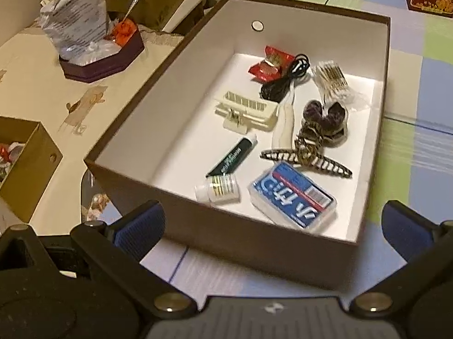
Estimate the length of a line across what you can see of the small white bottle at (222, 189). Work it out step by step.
Real span ≈ 5.3 cm
Edge pixels: (194, 193), (239, 188)
Apparent span = √((239 - 194)² + (193 - 188)²) = 45 px
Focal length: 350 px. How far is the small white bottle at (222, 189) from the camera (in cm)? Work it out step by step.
Depth = focal length × real span / apparent span = 350 × 5.3 / 45 = 41.2 cm
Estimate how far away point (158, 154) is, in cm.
43.2
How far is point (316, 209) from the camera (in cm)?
35.9
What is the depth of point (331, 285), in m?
0.32
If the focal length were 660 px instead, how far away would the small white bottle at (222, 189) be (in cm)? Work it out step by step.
Depth = focal length × real span / apparent span = 660 × 5.3 / 45 = 77.7 cm
